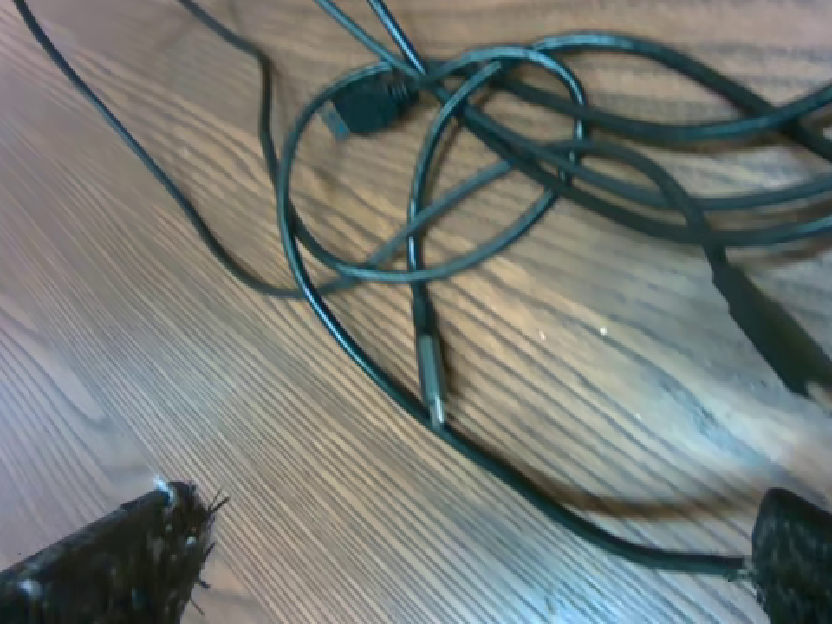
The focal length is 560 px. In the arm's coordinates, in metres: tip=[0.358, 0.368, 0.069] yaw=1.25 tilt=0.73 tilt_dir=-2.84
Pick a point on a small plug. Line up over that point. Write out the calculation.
Small plug: pixel (801, 364)
Where the gripper would land: (608, 466)
Error right in the image ≈ 0.051 m
Error up in the image ≈ 0.027 m
Image right, in the arm's axes = (cos(yaw), sin(yaw)) = (cos(1.25), sin(1.25)) = (0.315, 0.949)
Image up, in the arm's axes = (-sin(yaw), cos(yaw)) = (-0.949, 0.315)
Move = error right × image right + error up × image up = 0.051 × (0.315, 0.949) + 0.027 × (-0.949, 0.315) = (-0.010, 0.057) m
New position = tip + move = (0.358, 0.368) + (-0.010, 0.057) = (0.348, 0.425) m
Distance to move = √((-0.010)² + 0.057²) = 0.058 m
Lined up to begin with (within 0.02 m)? 0.058 ≥ 0.02, so no
